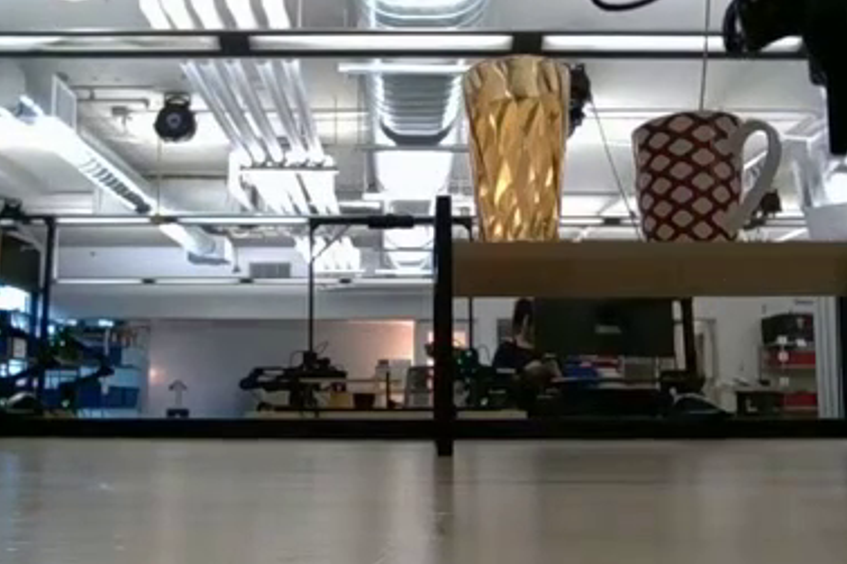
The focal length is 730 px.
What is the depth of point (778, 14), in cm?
54.8
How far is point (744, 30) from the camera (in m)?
0.563
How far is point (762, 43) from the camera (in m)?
0.589
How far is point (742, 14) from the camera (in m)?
0.554
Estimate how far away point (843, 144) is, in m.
0.544
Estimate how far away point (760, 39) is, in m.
0.578
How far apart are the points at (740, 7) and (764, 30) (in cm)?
2.7
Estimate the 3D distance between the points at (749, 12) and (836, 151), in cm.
12.3
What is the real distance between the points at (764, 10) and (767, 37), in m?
0.042
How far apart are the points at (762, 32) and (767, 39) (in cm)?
2.0
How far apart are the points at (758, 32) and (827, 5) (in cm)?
8.5
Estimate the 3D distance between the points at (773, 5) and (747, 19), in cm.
2.6
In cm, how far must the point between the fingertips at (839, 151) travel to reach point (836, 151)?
0.6
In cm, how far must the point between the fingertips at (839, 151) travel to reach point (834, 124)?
2.2
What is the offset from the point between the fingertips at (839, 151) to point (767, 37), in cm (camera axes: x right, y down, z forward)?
-4.2, -9.6, 2.5
